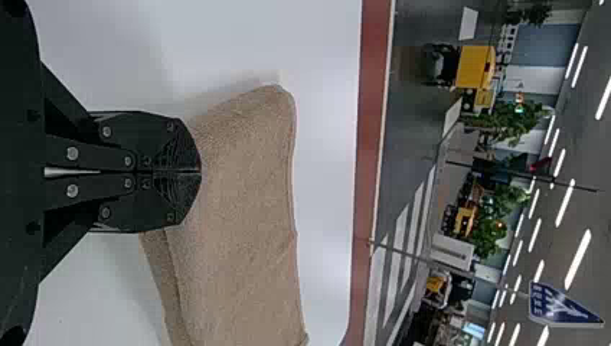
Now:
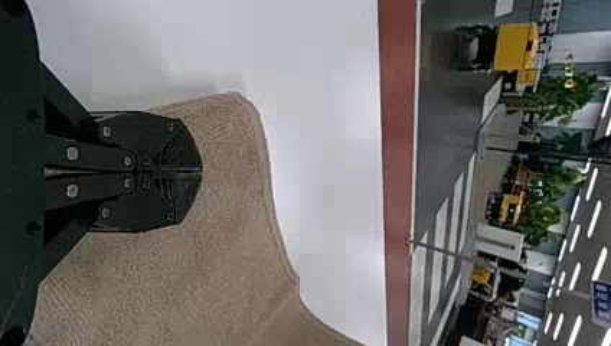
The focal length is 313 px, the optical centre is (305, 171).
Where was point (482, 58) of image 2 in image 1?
[445, 75]
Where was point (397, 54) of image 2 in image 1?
[369, 57]
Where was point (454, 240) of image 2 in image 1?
[412, 246]
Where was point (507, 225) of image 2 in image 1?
[461, 237]
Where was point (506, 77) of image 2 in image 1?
[465, 98]
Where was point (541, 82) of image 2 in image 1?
[495, 106]
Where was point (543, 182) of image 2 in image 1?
[494, 199]
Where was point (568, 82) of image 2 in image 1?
[518, 108]
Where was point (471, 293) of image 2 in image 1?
[425, 301]
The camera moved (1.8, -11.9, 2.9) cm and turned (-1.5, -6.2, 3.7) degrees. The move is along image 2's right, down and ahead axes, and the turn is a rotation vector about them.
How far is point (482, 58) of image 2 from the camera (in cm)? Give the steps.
In image 1: (445, 75)
Lens distortion: small
With the camera's turn undone = (445, 75) rotated by (1.5, 6.2, -3.7) degrees = (482, 50)
Parallax in y = 50 - 58 = -8 px, too small to triangulate
Depth ~ 411.3 cm
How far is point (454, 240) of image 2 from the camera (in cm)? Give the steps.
In image 1: (412, 246)
Lens distortion: small
With the camera's turn undone = (412, 246) rotated by (1.5, 6.2, -3.7) degrees = (455, 232)
Parallax in y = 232 - 240 = -8 px, too small to triangulate
Depth ~ 587.0 cm
